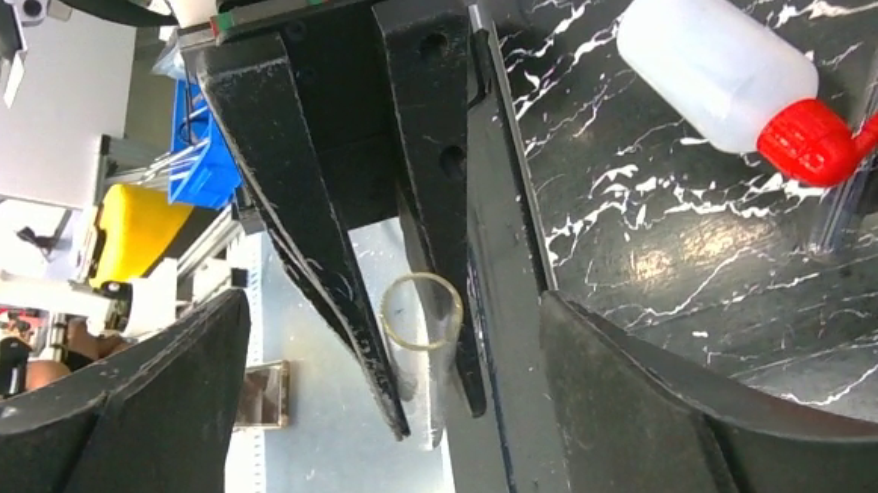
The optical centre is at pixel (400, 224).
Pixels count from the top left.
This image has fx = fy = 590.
Question: Please determine the vector pointing from the gripper's fingertips to the squeeze bottle, with components in m along the camera axes (x right, y down, z forward).
Answer: (0.172, -0.091, 0.147)

